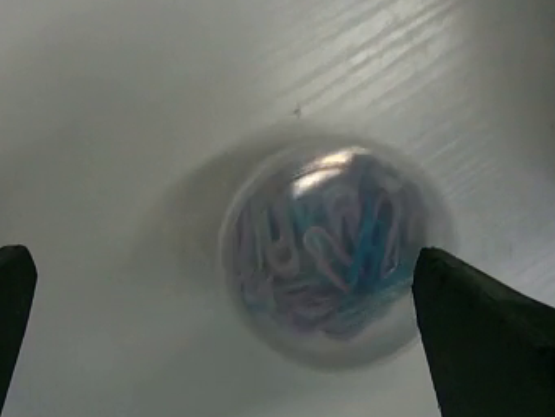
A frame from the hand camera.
[INFO] point 306,150 observed depth (inches): 8
[INFO] point 554,70 → point 363,408 length (inches): 5
[INFO] camera-to-point 363,408 distance (inches): 9
[INFO] camera range to point 554,70 (inches): 8
